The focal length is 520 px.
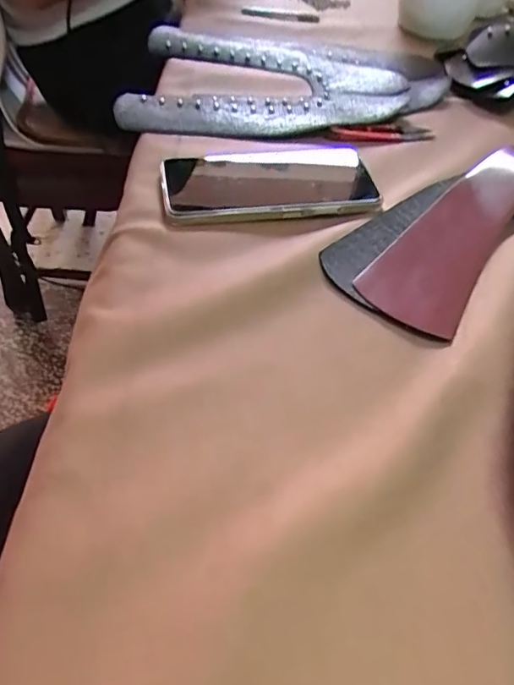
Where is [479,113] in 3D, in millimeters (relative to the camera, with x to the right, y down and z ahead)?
(232, -238, 542)

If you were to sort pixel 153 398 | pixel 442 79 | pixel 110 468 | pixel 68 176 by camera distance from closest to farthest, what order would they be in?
pixel 110 468
pixel 153 398
pixel 442 79
pixel 68 176

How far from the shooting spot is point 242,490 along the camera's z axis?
10.01 inches

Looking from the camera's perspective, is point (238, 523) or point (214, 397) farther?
point (214, 397)

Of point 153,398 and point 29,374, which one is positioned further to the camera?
point 29,374

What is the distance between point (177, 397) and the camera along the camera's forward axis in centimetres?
28.6

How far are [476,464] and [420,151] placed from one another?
33.3 cm

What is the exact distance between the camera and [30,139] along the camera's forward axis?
33.99 inches

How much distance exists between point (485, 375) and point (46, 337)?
103.6 centimetres

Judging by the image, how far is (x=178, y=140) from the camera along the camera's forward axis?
46.3 centimetres

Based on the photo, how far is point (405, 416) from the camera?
283 mm

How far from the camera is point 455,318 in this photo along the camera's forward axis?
33.6 cm

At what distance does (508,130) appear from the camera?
51.3cm

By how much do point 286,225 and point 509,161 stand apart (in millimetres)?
223

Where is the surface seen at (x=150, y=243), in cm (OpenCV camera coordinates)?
(-7.4, -6.9, 36.3)

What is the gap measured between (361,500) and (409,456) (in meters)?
0.037

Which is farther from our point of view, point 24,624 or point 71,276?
point 71,276

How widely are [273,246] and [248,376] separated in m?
0.116

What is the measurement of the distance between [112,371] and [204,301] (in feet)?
0.244

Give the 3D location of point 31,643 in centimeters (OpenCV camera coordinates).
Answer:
(-8.8, 11.8, 20.4)

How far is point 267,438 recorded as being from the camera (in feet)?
0.900

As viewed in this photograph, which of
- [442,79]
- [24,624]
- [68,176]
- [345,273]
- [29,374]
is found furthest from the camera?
[29,374]

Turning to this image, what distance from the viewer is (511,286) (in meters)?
0.356
